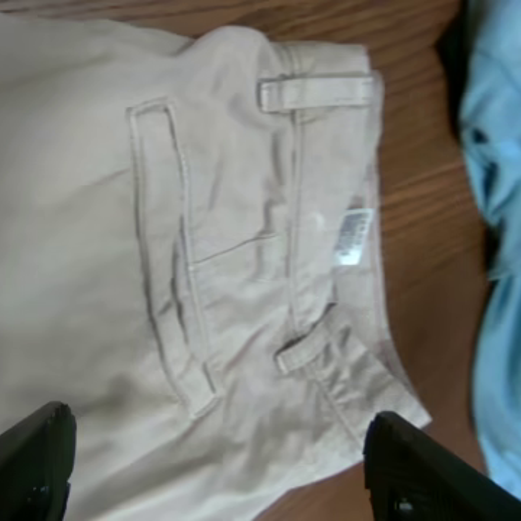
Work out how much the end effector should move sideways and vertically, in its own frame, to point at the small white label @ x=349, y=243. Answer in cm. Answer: Right: 7.2 centimetres, down: 3.7 centimetres
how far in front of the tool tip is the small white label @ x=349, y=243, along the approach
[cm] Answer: Approx. 17.6 centimetres
